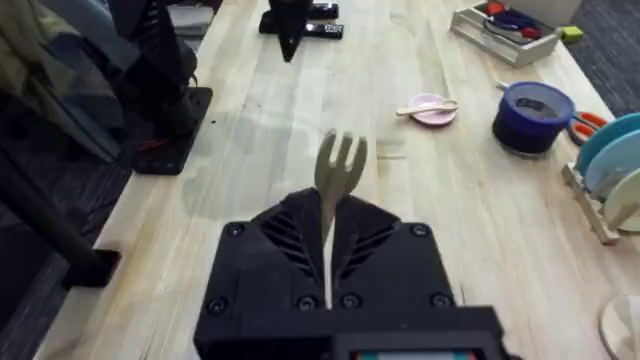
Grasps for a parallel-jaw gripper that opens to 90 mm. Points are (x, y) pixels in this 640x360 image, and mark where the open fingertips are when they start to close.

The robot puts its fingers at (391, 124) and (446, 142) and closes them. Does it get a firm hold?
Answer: No

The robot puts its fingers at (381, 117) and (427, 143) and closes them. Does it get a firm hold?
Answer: No

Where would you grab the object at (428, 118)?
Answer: [[407, 100], [450, 126]]

